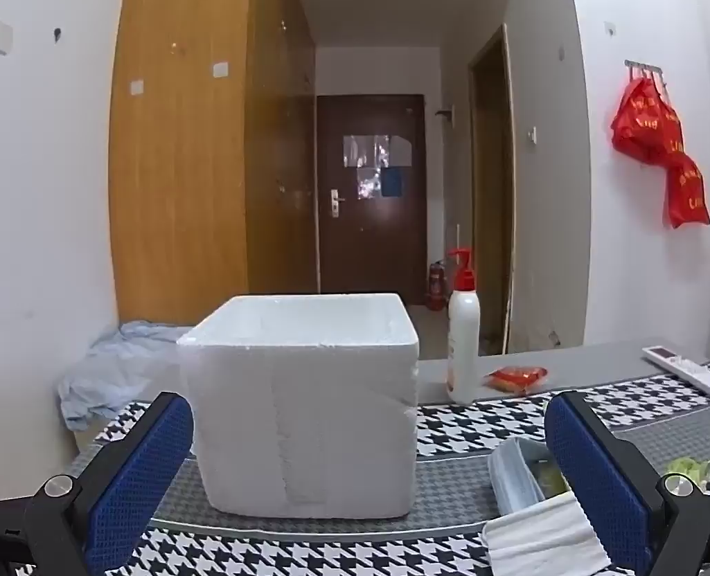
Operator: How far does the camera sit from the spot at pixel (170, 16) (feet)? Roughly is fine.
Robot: 4 feet.
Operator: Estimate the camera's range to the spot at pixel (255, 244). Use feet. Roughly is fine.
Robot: 5 feet.
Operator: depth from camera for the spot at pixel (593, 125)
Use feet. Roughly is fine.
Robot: 4 feet.
